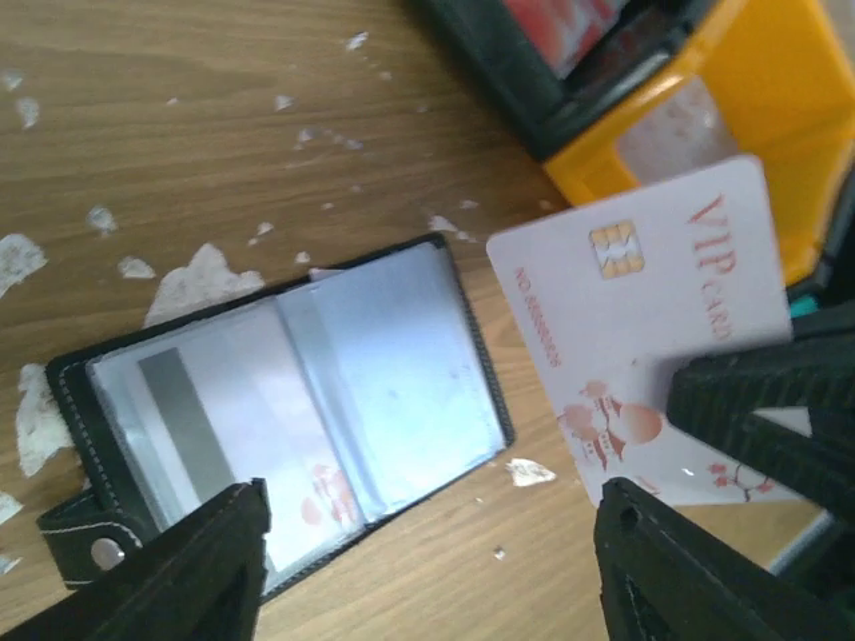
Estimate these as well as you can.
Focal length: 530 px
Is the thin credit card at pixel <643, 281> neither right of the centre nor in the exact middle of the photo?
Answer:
no
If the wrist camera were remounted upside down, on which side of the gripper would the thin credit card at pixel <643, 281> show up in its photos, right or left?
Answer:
left
